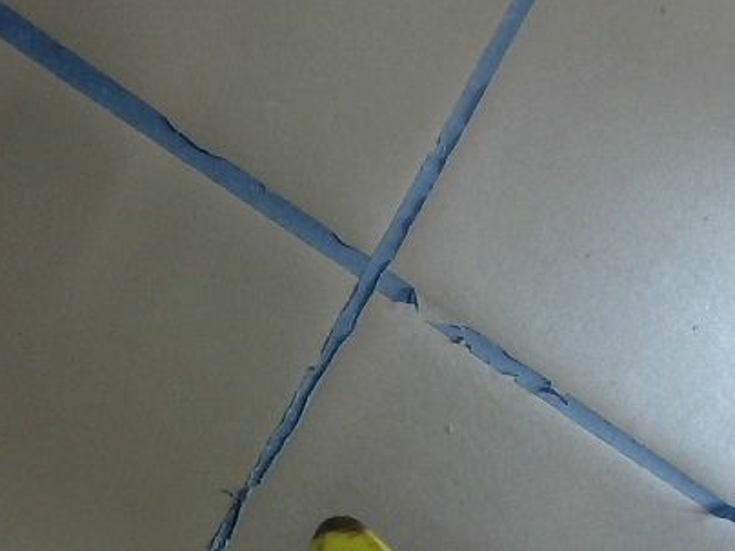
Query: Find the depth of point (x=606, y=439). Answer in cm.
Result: 46.3 centimetres
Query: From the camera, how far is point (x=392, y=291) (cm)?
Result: 37.2 centimetres
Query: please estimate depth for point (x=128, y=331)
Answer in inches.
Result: 12.2 inches
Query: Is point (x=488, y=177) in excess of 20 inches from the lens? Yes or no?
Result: no
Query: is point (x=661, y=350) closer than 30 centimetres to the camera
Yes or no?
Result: no
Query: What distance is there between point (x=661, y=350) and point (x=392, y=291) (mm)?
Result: 181 millimetres
